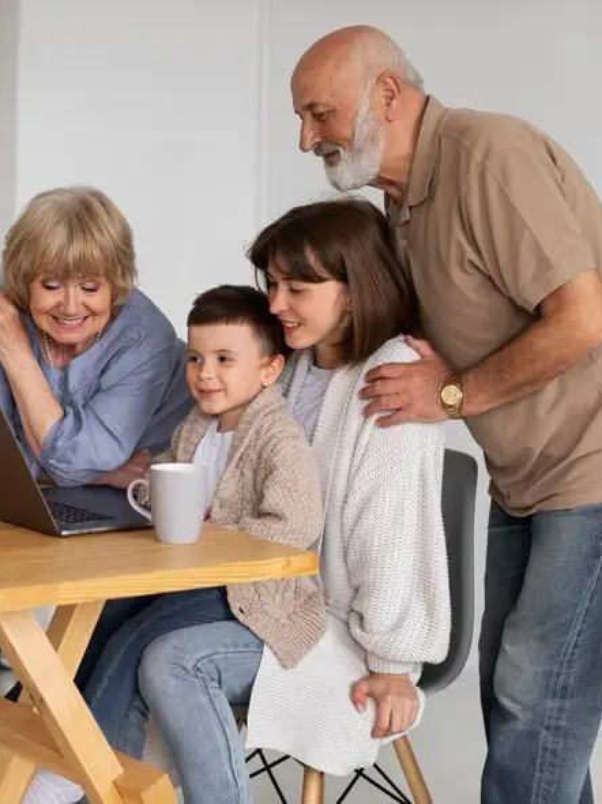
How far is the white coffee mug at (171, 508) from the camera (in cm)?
212.7
